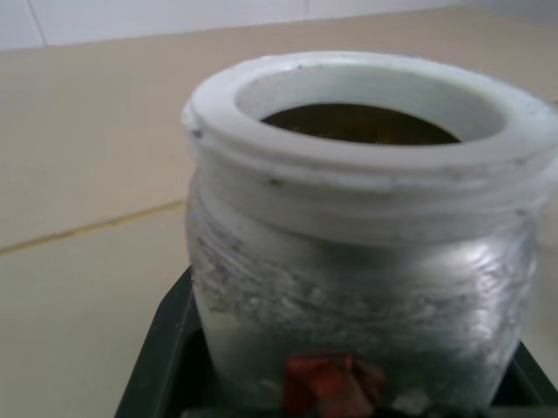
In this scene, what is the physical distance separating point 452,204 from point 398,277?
0.030 meters

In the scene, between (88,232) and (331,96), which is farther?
(88,232)

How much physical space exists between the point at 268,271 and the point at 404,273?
0.025 metres

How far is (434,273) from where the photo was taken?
2.52 inches

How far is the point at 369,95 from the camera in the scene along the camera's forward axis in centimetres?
6.9

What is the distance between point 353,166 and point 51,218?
6.92 inches

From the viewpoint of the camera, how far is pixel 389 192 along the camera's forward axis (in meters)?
0.072

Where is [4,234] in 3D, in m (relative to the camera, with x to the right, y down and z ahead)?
(-0.140, 0.013, 0.171)

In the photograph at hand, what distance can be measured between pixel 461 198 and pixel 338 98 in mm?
39

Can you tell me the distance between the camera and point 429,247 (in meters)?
0.071

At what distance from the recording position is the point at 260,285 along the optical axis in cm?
6.1

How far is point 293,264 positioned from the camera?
0.208 ft

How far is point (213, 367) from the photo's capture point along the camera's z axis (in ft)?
0.204

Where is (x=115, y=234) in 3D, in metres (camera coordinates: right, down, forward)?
(-0.084, 0.013, 0.173)

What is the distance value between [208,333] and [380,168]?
48mm

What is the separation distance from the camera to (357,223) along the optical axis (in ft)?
0.235

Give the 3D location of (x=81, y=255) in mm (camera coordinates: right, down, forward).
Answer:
(-95, 22, 162)

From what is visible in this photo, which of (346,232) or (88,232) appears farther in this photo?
(88,232)

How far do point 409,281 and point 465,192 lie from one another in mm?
34

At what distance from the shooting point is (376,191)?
0.072 meters
